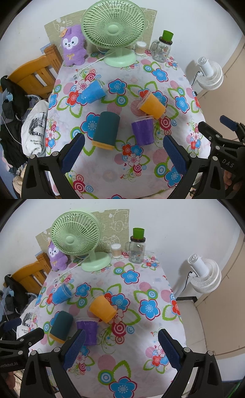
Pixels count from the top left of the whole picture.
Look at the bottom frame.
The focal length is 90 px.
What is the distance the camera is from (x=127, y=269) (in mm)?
442

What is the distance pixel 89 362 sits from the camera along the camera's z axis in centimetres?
25.0

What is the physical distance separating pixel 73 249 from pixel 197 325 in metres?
1.497

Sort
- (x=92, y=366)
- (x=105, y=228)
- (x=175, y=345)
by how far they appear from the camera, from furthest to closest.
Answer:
(x=105, y=228) → (x=92, y=366) → (x=175, y=345)

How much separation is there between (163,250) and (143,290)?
393 mm

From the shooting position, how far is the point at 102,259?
464 mm

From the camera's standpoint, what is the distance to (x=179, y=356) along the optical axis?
0.061 meters

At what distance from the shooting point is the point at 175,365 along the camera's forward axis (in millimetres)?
61

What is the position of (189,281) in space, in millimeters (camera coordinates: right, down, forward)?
(506, -170, 558)

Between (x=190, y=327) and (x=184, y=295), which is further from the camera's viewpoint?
(x=184, y=295)

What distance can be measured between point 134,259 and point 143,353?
419 mm

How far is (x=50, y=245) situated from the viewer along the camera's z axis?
35.7 cm

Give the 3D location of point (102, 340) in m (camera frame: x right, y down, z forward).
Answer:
(-0.062, 0.118, 0.287)

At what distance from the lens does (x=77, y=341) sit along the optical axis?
89mm

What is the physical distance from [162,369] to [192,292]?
119.4cm

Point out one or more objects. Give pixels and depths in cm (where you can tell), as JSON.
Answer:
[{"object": "purple cup", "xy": [88, 330], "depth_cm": 24.4}, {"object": "green desk fan", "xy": [76, 239], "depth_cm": 24.9}, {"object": "white fan", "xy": [203, 274]}, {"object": "blue cup", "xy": [61, 294], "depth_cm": 31.9}, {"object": "orange cup", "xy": [102, 308], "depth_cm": 28.2}]

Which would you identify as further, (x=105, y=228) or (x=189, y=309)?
(x=189, y=309)

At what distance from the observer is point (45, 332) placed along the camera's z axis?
0.295 meters
